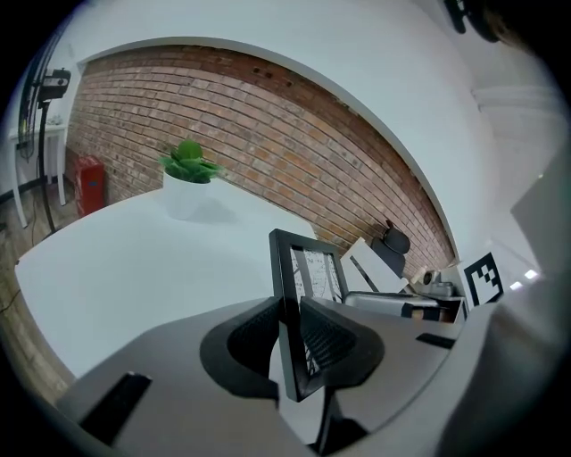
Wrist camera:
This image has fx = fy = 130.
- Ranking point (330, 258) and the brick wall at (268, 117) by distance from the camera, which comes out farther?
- the brick wall at (268, 117)
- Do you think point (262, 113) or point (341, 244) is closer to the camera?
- point (262, 113)
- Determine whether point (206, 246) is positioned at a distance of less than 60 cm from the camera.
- yes
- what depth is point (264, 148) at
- roughly 63.2 cm
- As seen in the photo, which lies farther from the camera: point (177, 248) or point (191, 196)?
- point (191, 196)
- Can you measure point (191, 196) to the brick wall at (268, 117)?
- roughly 60.6 cm
